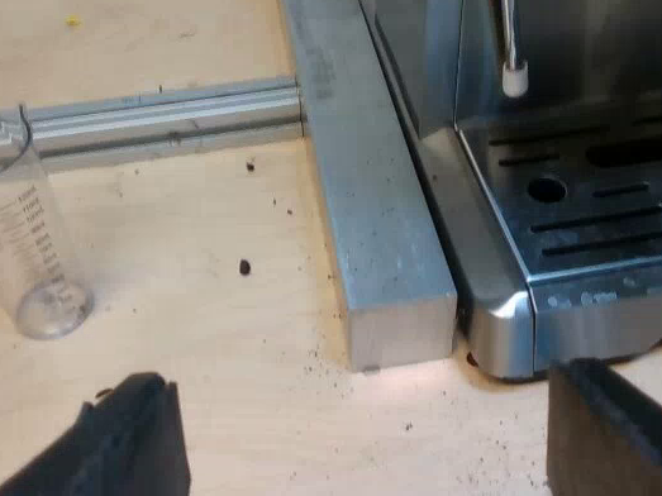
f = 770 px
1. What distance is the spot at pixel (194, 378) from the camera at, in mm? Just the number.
379
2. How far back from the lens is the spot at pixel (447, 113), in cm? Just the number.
40.8
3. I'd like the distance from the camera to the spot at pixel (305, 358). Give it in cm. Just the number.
38.4
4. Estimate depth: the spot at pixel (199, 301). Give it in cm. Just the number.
41.2
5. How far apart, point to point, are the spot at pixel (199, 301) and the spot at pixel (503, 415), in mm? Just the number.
168
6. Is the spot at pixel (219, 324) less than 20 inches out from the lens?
Yes.
